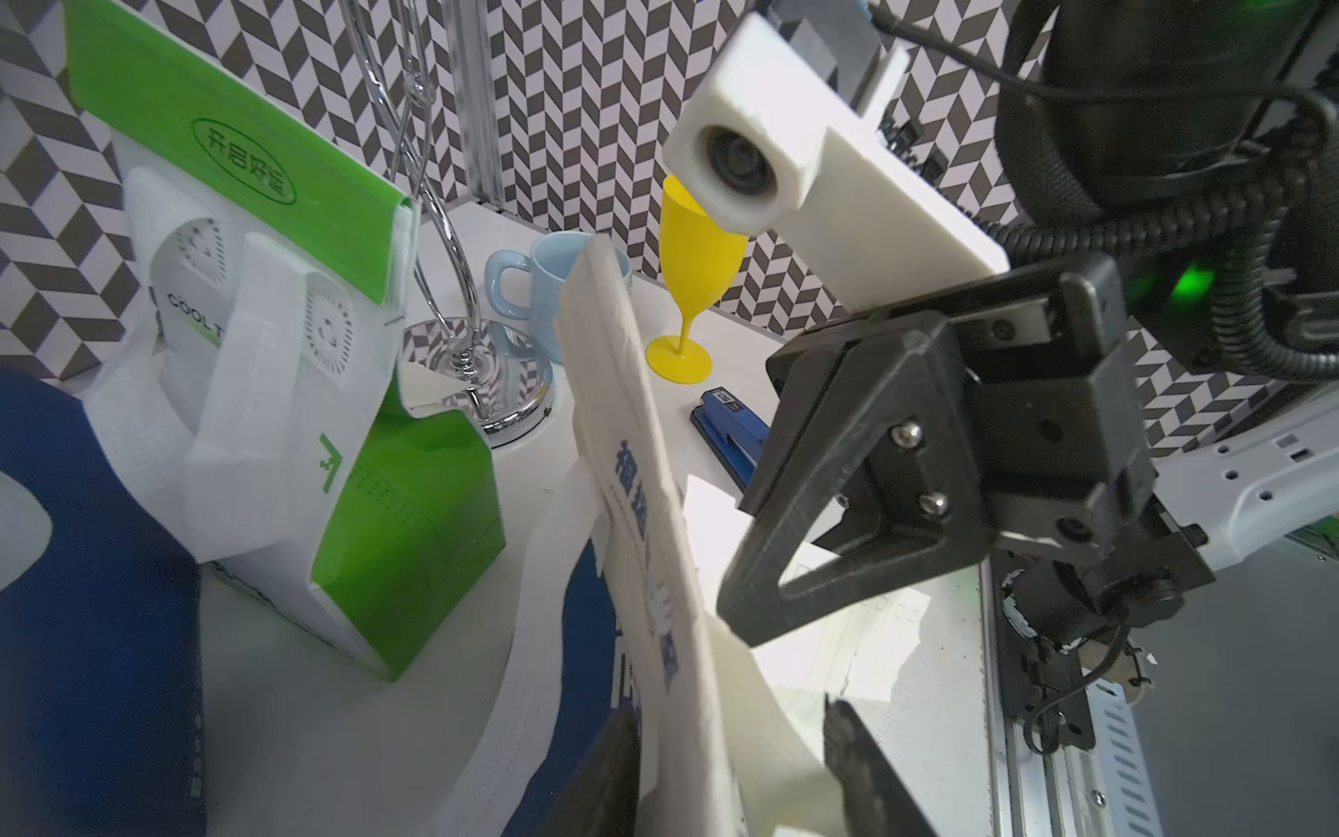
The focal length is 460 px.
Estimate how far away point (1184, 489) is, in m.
0.30
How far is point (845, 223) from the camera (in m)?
0.12
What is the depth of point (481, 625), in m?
0.31
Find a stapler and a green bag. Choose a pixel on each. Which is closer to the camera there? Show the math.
Stapler: pixel (727, 431), depth: about 43.8 cm
Green bag: pixel (406, 521), depth: about 22.9 cm
Compare the depths: 22.9 < 43.8
Closer: green bag
